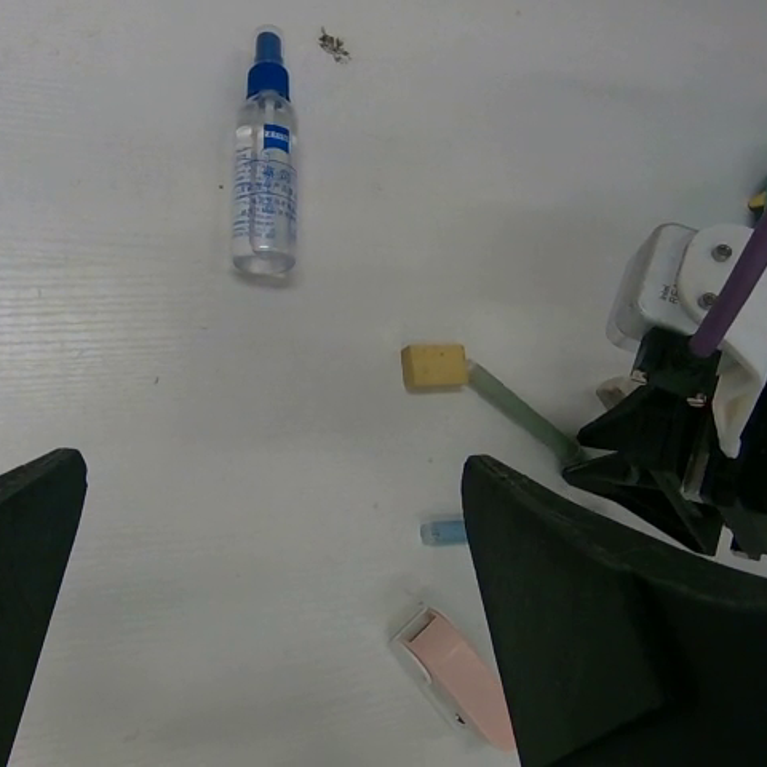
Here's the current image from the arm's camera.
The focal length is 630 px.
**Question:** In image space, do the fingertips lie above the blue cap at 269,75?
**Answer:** No

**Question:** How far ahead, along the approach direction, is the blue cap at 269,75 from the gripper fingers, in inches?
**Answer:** About 9.8in

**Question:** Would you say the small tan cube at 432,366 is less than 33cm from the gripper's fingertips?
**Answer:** Yes

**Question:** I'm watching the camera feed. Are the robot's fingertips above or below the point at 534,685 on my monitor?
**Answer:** Above

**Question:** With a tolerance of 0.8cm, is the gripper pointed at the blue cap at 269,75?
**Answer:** No

